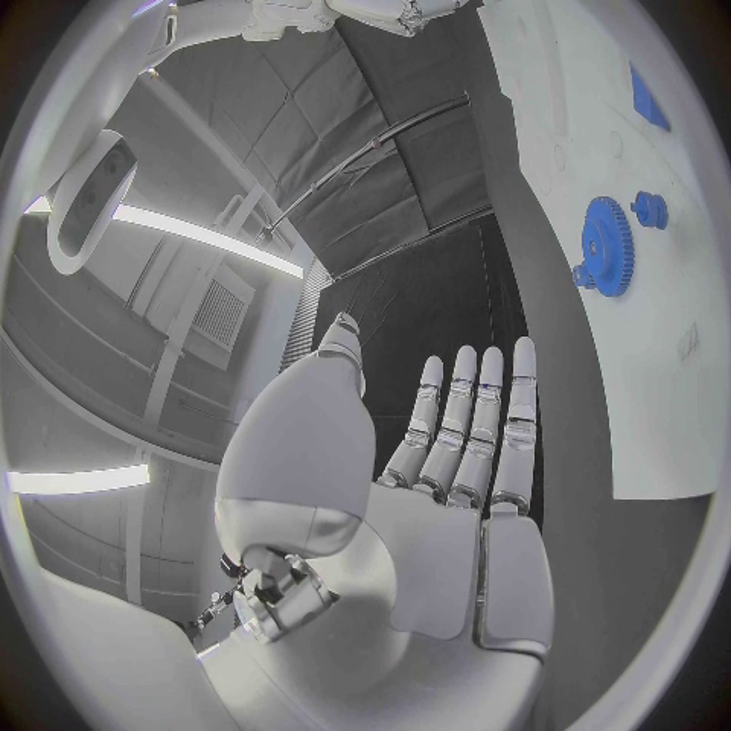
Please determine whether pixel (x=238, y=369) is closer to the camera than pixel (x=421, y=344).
no
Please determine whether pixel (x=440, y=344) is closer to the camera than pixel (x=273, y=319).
yes
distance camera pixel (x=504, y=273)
67.9 centimetres
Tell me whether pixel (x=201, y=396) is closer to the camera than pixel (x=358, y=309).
no
